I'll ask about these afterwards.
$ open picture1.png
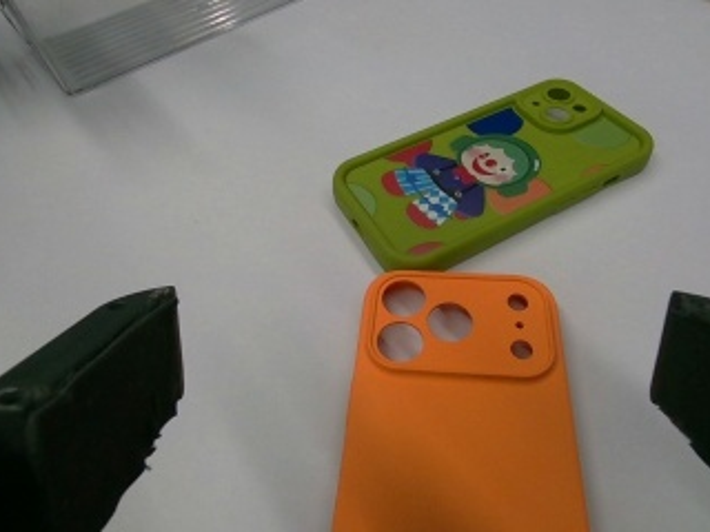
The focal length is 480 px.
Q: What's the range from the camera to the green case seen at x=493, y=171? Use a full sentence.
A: Along the camera's viewing axis, the green case seen at x=493, y=171 is 22.9 centimetres out.
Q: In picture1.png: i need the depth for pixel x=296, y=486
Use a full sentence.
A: Relative to the camera, pixel x=296, y=486 sits at a depth of 16.3 centimetres.
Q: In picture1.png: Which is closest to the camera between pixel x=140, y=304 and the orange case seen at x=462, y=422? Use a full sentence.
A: In the depth comparison of pixel x=140, y=304 and the orange case seen at x=462, y=422, the closer one is pixel x=140, y=304.
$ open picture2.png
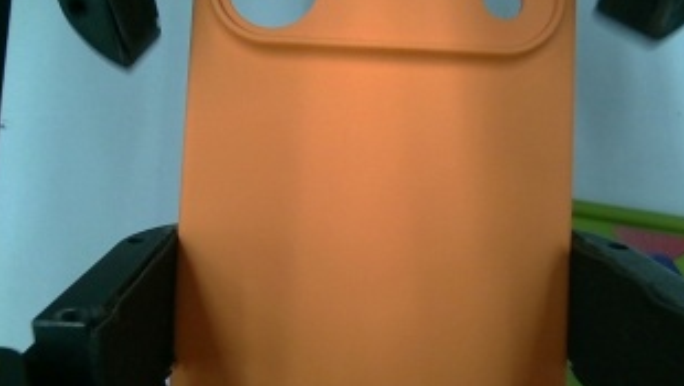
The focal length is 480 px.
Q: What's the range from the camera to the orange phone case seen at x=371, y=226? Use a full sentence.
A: From the lens, the orange phone case seen at x=371, y=226 is about 8.1 centimetres away.
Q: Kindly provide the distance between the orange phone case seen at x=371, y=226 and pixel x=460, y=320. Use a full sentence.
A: The orange phone case seen at x=371, y=226 and pixel x=460, y=320 sit about 2.2 centimetres from each other.
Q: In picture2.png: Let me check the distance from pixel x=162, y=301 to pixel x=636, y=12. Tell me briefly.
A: Straight-line distance, pixel x=162, y=301 to pixel x=636, y=12: 10.4 centimetres.
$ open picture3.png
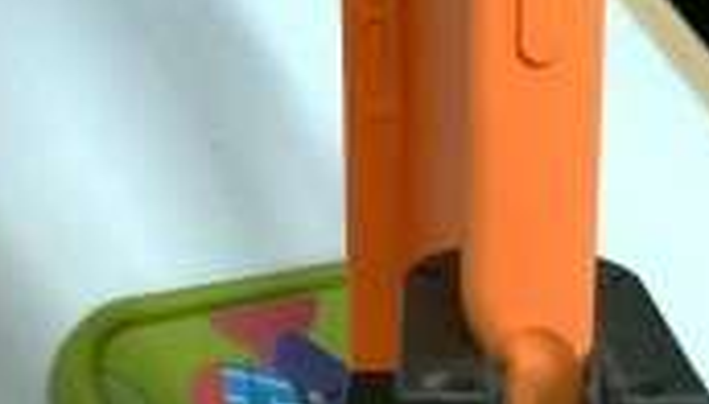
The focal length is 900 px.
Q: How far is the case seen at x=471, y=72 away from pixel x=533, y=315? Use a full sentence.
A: As the crow flies, the case seen at x=471, y=72 to pixel x=533, y=315 is 2.1 centimetres.
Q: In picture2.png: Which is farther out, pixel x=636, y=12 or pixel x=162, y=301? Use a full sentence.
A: Comparing how far pixel x=636, y=12 and pixel x=162, y=301 are from the camera, the farther is pixel x=636, y=12.
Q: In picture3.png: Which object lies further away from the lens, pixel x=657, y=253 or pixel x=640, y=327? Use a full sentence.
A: When pixel x=657, y=253 and pixel x=640, y=327 are compared by camera distance, the farther is pixel x=657, y=253.
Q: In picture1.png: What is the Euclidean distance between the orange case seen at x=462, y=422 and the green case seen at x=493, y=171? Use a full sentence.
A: The direct distance between the orange case seen at x=462, y=422 and the green case seen at x=493, y=171 works out to 12.4 centimetres.
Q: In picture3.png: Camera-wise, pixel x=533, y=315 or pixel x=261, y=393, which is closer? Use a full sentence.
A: In the comparison between pixel x=533, y=315 and pixel x=261, y=393, the closer to the camera is pixel x=533, y=315.
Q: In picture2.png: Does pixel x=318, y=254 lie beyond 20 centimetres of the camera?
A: no
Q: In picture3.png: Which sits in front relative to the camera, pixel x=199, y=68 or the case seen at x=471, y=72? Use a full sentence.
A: Comparing how far pixel x=199, y=68 and the case seen at x=471, y=72 are from the camera, the nearer is the case seen at x=471, y=72.
